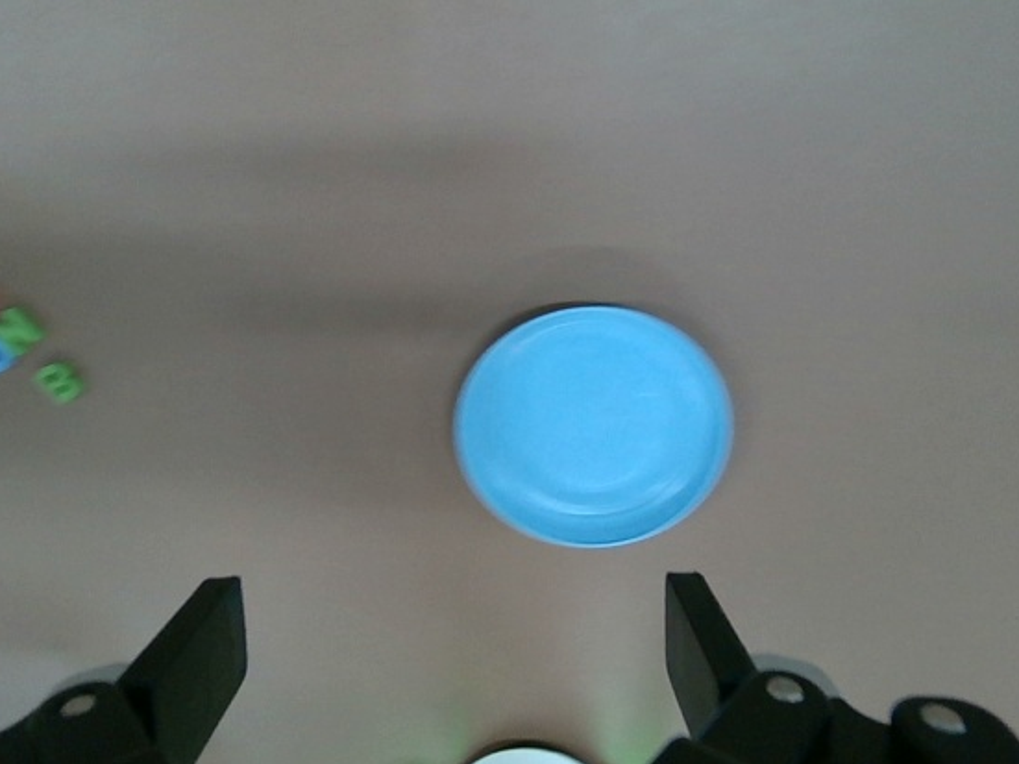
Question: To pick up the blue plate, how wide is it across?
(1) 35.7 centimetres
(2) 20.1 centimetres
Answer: 2

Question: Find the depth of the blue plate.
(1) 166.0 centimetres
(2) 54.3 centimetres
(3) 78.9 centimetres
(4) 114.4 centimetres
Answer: 2

